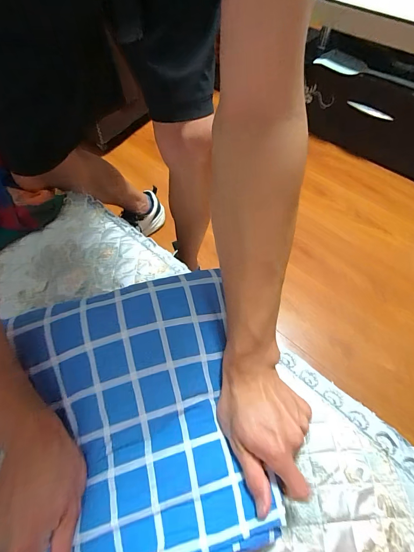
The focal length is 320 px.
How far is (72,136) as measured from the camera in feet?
1.790

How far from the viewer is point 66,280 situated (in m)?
0.441

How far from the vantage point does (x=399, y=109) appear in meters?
1.077

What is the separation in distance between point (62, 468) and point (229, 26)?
0.367 metres

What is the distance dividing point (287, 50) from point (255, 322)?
210mm

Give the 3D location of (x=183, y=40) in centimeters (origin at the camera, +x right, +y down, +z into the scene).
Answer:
(-3.0, -28.8, 39.0)

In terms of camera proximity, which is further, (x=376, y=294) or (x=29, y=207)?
(x=376, y=294)

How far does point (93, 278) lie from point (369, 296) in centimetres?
75.8

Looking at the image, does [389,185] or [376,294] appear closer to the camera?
[376,294]

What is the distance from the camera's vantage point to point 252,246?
272 mm

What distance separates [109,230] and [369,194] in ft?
3.148

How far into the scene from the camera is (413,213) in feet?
3.472

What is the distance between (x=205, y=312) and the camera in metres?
0.332

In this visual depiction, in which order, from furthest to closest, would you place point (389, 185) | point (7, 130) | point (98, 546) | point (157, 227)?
1. point (389, 185)
2. point (157, 227)
3. point (7, 130)
4. point (98, 546)

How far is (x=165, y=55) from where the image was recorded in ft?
1.307

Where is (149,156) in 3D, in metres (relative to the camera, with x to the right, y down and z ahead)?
(-0.223, -0.462, 1.223)

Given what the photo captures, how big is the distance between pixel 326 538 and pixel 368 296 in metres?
0.702

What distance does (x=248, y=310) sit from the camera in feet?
0.959

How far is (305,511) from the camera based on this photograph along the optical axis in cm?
30.7

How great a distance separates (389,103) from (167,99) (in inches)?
39.88

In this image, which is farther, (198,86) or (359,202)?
(359,202)

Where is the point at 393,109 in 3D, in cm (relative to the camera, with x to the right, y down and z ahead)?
(63.6, -56.7, 109.1)

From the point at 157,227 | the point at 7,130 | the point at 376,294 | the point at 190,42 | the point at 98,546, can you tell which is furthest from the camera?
the point at 157,227
